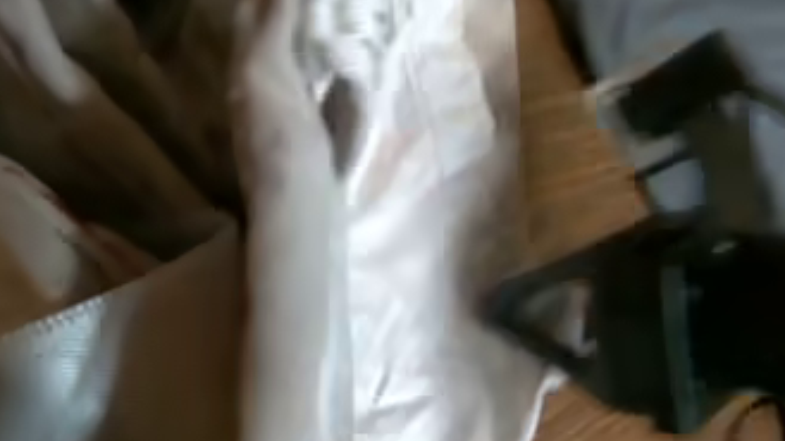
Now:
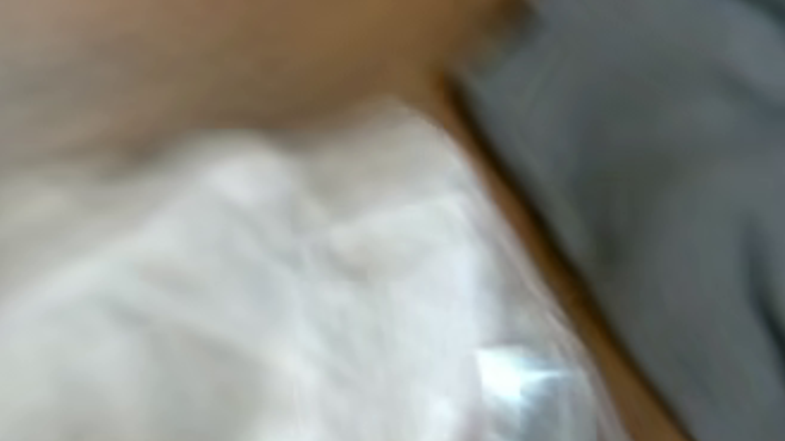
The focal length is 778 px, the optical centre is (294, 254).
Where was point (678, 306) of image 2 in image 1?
hidden
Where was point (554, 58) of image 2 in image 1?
out of view
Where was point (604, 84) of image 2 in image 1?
out of view
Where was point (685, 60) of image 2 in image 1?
out of view
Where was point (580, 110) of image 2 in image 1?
out of view
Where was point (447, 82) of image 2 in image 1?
out of view
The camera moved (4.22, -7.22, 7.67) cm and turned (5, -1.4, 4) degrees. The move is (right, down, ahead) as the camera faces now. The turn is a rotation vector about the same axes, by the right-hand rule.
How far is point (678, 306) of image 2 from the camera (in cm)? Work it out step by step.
In image 1: hidden, so can't triangulate
Depth ≈ 34.6 cm
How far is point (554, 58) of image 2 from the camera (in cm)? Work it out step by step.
In image 1: out of view, so can't triangulate
Depth ≈ 31.3 cm
